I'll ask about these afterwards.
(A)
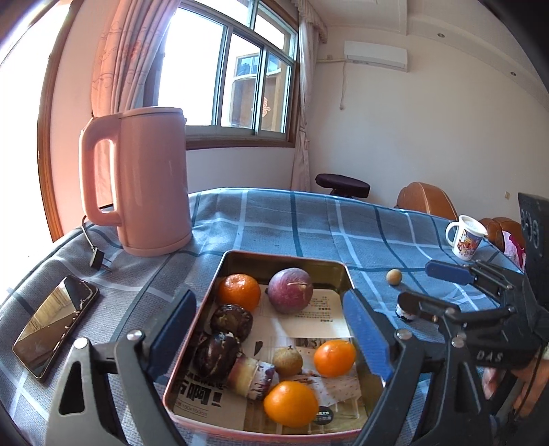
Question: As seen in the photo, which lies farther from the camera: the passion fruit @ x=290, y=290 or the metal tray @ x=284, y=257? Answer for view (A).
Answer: The metal tray lies farther out.

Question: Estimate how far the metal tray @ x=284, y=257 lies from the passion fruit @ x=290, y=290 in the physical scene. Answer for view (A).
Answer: Best guess: 5.6 centimetres.

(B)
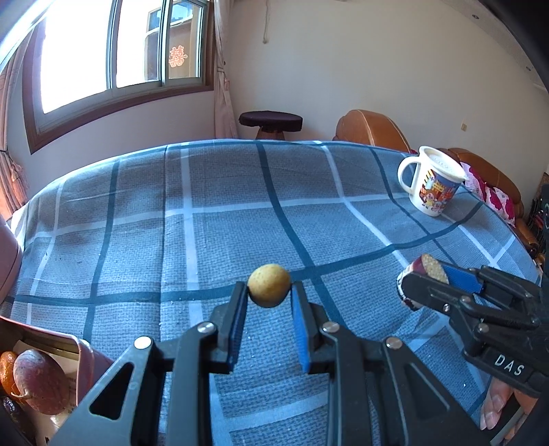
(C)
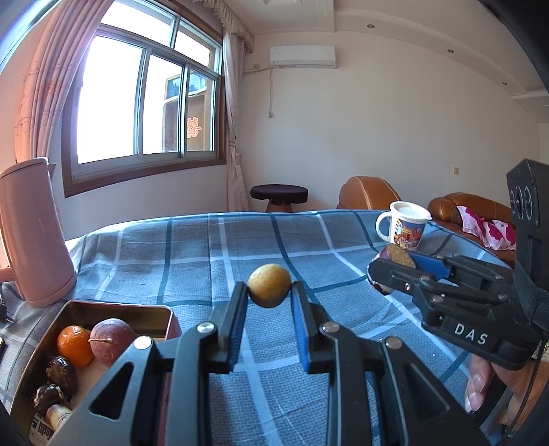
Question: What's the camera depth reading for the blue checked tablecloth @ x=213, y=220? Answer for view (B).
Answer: Approximately 22.2 centimetres.

